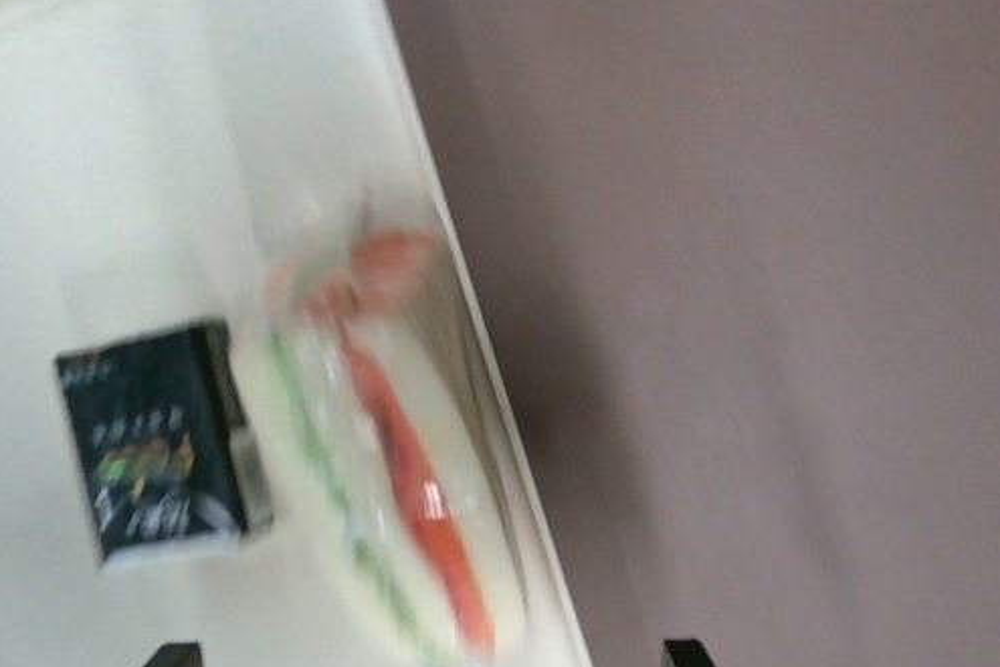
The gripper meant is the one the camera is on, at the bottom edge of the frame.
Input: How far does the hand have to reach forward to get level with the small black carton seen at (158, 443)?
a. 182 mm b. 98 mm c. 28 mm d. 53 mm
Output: b.
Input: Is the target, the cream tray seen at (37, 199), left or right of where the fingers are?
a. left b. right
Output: a.
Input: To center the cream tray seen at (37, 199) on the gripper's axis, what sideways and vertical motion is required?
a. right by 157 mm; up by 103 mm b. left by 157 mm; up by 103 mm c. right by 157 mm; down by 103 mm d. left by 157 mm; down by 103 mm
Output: b.
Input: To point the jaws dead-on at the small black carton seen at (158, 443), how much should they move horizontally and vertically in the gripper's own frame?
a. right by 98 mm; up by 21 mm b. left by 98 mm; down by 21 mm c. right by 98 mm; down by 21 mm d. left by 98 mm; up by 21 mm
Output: d.
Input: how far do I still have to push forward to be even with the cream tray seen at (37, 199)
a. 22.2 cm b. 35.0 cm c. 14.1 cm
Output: c.
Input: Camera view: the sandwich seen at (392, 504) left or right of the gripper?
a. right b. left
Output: b.
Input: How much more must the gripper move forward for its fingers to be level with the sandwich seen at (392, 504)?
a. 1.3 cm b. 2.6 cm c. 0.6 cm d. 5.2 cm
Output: d.
